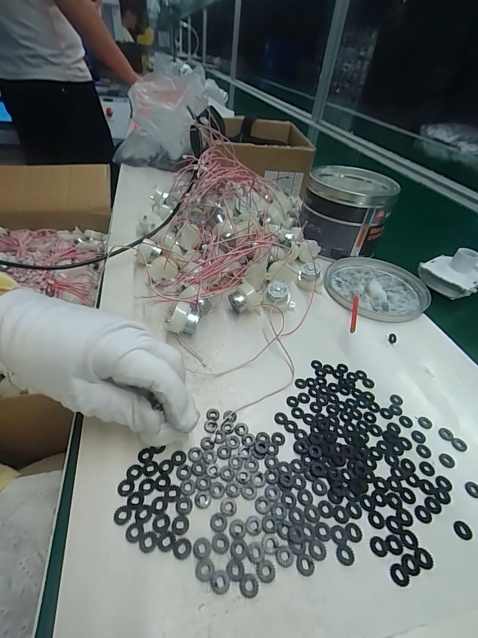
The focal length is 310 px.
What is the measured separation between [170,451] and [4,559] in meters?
0.201

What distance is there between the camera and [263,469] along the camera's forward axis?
221mm

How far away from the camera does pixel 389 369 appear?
31.0 cm

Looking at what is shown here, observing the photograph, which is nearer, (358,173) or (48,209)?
(358,173)

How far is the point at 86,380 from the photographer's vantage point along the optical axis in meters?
0.199

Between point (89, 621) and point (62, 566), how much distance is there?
32 millimetres

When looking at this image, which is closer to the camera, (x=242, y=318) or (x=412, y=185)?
(x=242, y=318)

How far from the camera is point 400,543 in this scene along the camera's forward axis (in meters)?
0.195

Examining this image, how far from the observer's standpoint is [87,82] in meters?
0.995

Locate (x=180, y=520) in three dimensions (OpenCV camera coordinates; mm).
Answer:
(-36, 126, 192)

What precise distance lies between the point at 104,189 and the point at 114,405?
2.026 ft

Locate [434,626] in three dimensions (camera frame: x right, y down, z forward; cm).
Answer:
(10.7, 16.8, 16.7)

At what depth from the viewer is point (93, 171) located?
0.684 meters

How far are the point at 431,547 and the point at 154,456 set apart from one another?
190mm

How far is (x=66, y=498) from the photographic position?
0.197m

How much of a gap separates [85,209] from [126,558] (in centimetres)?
63.2

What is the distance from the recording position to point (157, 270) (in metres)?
0.363

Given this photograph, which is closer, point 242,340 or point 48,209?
point 242,340

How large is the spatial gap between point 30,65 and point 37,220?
67.7cm

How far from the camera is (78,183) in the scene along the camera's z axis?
0.668m

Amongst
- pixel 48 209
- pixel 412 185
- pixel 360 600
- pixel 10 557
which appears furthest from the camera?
pixel 412 185

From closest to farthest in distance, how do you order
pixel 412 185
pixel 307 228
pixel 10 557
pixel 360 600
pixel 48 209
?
pixel 360 600 → pixel 10 557 → pixel 307 228 → pixel 48 209 → pixel 412 185

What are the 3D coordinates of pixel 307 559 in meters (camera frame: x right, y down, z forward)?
(0.041, 0.144, 0.184)
